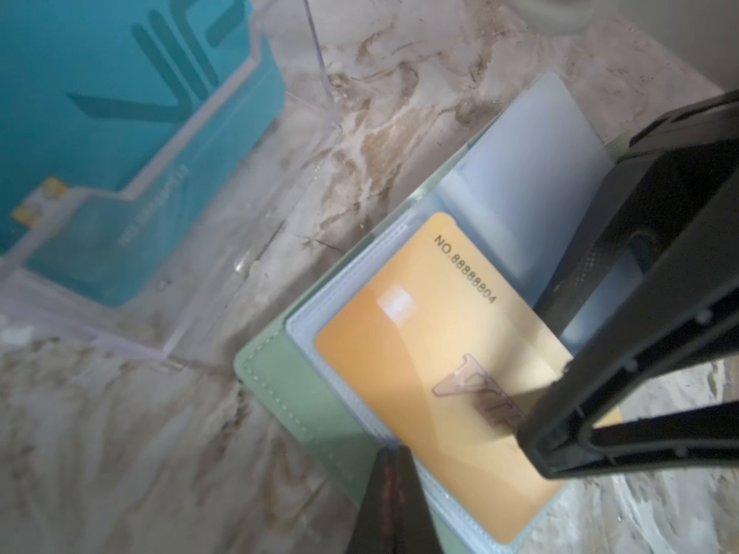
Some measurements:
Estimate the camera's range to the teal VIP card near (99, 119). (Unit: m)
0.078 meters
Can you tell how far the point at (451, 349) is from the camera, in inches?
3.6 inches
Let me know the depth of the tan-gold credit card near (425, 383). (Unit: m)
0.091 meters
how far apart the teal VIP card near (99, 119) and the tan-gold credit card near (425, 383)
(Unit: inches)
4.0 inches
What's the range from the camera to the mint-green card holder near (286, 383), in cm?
9.5 centimeters
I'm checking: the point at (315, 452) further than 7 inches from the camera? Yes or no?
no
